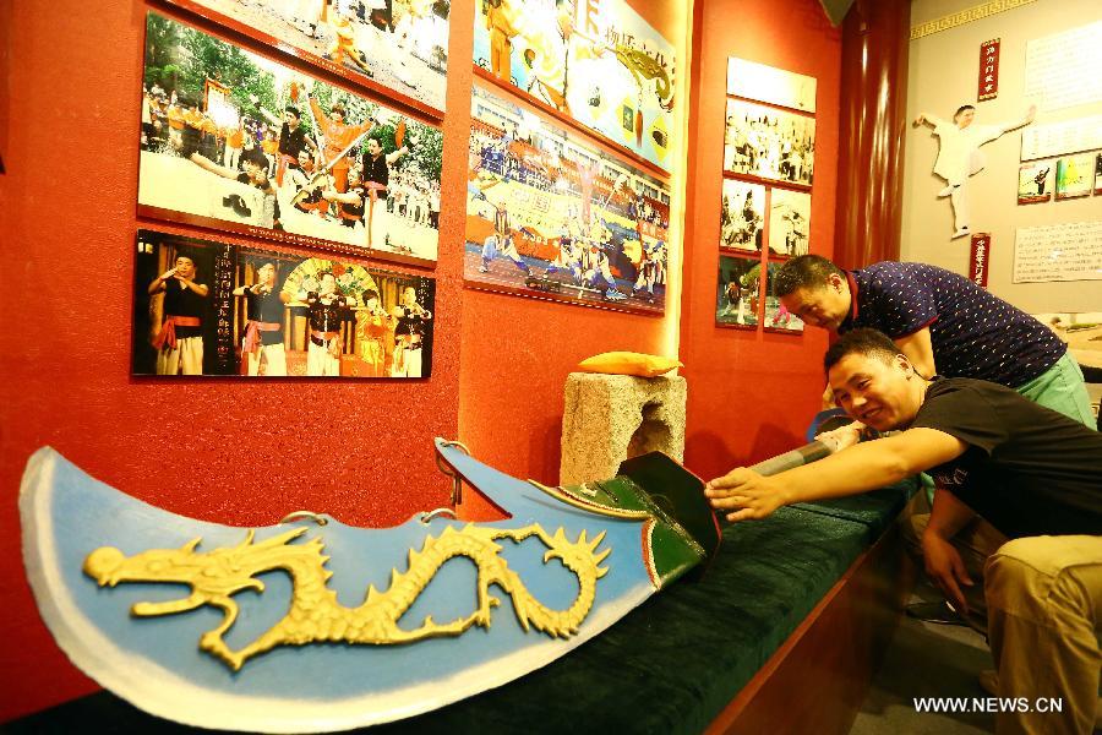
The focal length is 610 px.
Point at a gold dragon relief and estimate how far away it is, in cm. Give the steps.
Position in the image: (377, 604)
Endpoints: (87, 575), (605, 571)
Size in pixels = √((605 − 87)² + (575 − 571)²) = 518 px
True size ≈ 66.8 cm
Depth = focal length × true size / size in pixels = 610 × 66.8 / 518 = 78.7 cm
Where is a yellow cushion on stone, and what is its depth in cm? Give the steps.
Position in the image: (628, 364)
Endpoints: (578, 363), (683, 365)
Size in pixels = √((683 − 578)² + (365 − 363)²) = 105 px
True size ≈ 35.4 cm
Depth = focal length × true size / size in pixels = 610 × 35.4 / 105 = 205.7 cm
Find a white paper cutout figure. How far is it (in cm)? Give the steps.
Position in the image: (964, 154)
Endpoints: (953, 237), (975, 108)
Size in pixels = √((975 − 953)² + (237 − 108)²) = 131 px
True size ≈ 62.5 cm
Depth = focal length × true size / size in pixels = 610 × 62.5 / 131 = 291.0 cm
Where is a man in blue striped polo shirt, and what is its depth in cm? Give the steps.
Position in the image: (939, 326)
Endpoints: (783, 267), (1084, 385)
Size in pixels = √((1084 − 783)² + (385 − 267)²) = 323 px
True size ≈ 93.9 cm
Depth = focal length × true size / size in pixels = 610 × 93.9 / 323 = 177.3 cm
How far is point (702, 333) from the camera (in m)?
2.705
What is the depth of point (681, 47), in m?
2.694
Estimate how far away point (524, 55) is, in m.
2.044
